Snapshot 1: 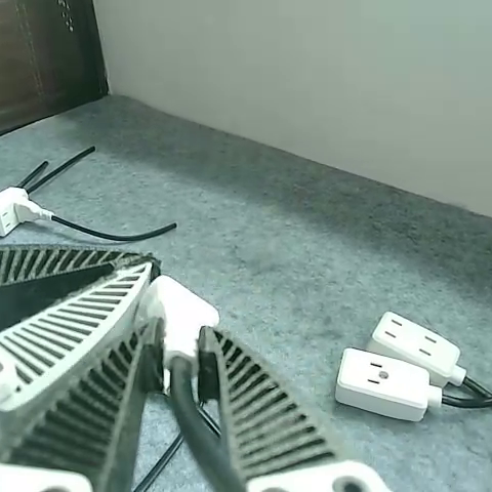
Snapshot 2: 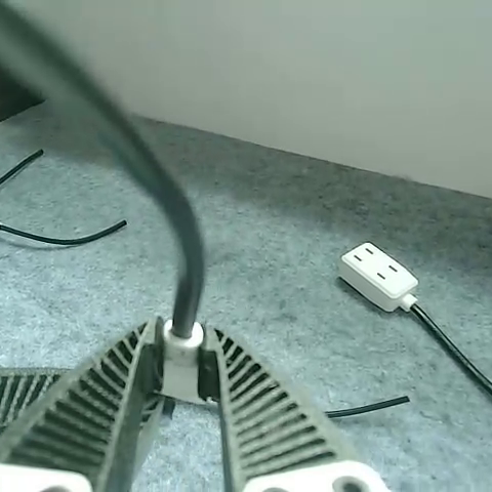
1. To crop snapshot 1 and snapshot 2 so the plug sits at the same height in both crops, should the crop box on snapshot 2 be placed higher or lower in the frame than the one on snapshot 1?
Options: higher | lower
higher
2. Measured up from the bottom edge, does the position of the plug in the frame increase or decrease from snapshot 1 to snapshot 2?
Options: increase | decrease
increase
